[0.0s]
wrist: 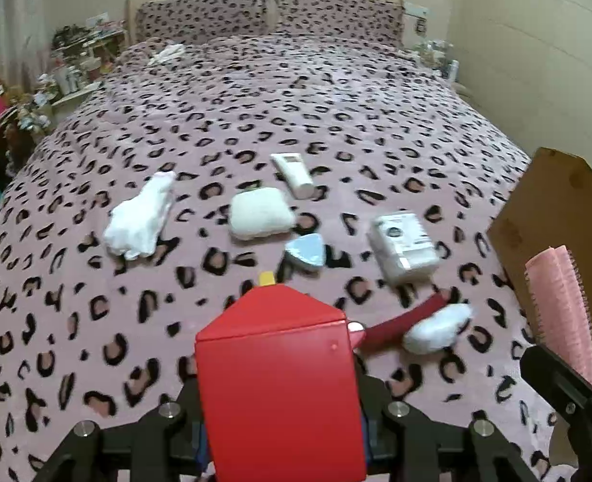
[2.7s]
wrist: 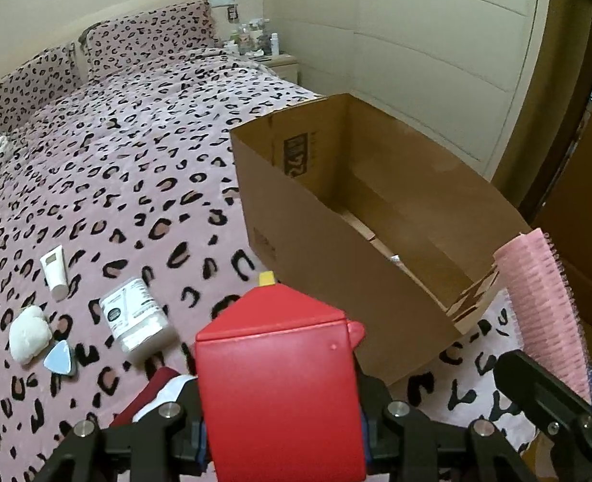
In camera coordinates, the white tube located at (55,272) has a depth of 309mm.
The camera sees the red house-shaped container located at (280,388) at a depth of 63mm.
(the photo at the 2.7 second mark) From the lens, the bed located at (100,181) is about 478mm away.
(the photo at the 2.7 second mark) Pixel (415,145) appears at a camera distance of 264mm.
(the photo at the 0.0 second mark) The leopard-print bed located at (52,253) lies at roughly 317mm from the camera.
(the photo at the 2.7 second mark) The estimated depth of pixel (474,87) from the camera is 788mm.
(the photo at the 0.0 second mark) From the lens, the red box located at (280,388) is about 63mm away.
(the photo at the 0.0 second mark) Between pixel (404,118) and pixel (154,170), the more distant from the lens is pixel (404,118).
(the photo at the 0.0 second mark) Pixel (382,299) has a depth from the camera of 304mm.
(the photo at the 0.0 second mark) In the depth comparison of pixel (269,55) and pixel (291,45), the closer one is pixel (269,55).
